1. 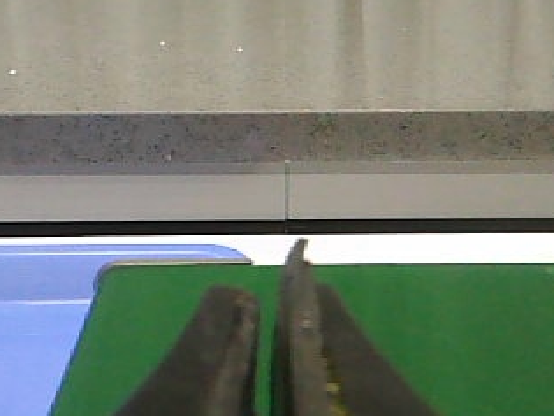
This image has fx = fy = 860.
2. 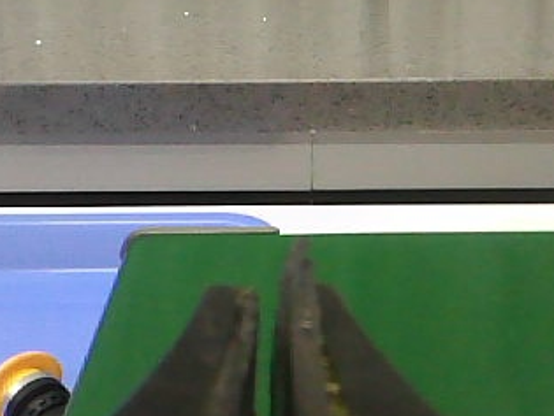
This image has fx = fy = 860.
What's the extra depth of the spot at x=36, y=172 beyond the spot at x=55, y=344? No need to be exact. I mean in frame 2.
I'd say 16 centimeters.

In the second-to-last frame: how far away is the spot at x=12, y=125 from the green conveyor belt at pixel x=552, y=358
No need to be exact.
They're about 40 centimeters apart.

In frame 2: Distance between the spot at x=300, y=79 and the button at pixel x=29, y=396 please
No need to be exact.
Estimated: 30 centimeters.

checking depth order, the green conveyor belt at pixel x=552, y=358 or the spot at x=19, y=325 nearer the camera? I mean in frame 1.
The green conveyor belt at pixel x=552, y=358, I think.

